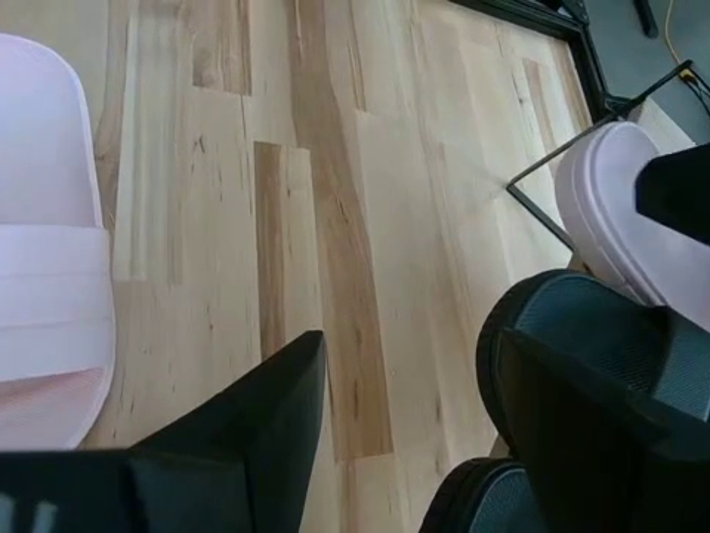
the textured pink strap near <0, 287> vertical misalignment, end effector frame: down: 0.027 metres
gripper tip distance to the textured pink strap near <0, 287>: 0.204 metres
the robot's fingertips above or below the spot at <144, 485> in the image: above
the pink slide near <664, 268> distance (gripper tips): 0.176 metres
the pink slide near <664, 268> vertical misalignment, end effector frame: down: 0.025 metres
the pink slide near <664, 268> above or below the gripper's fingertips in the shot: above
